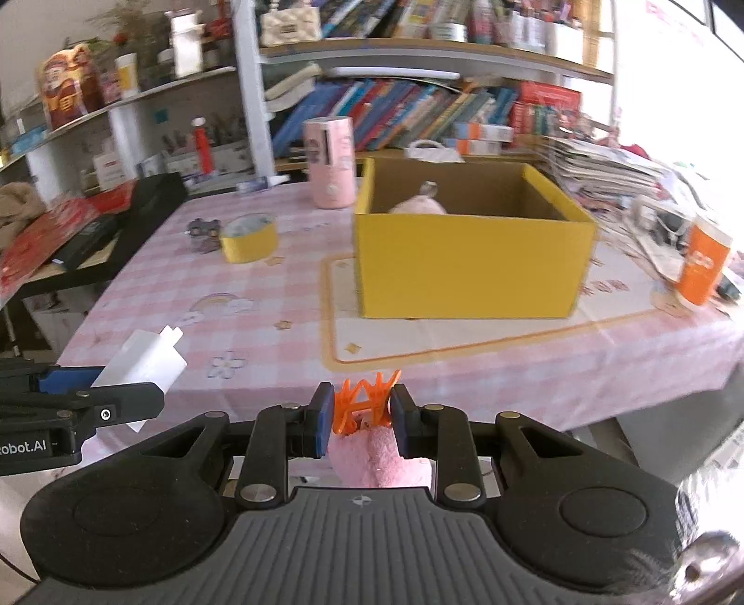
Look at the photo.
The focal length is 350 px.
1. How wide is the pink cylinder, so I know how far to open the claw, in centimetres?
about 8.4 cm
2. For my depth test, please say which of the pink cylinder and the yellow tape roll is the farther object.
the pink cylinder
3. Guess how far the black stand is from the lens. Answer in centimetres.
about 58.8 cm
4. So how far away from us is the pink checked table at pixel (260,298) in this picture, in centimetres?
about 40.8 cm
